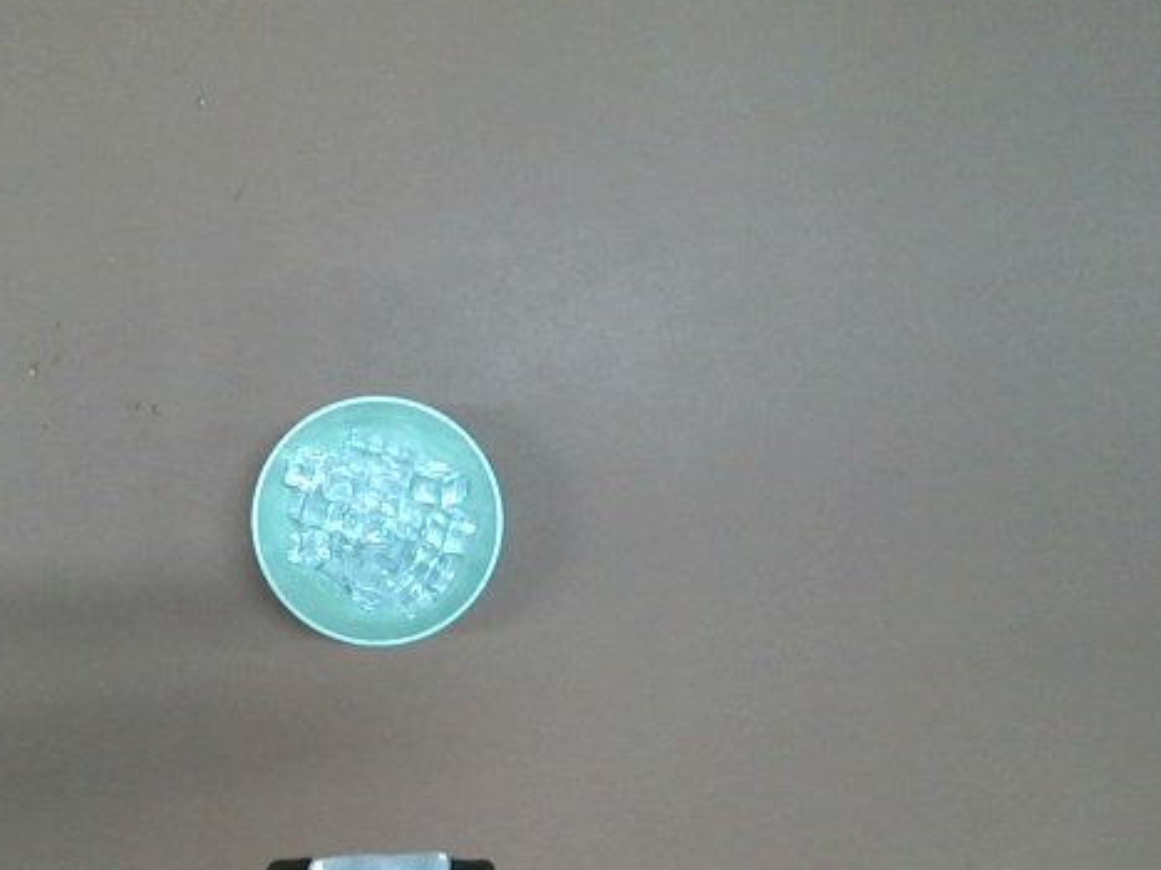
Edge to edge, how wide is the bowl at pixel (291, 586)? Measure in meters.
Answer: Something like 0.138 meters.
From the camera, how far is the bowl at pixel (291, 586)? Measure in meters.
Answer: The camera is 0.532 meters from the bowl at pixel (291, 586).
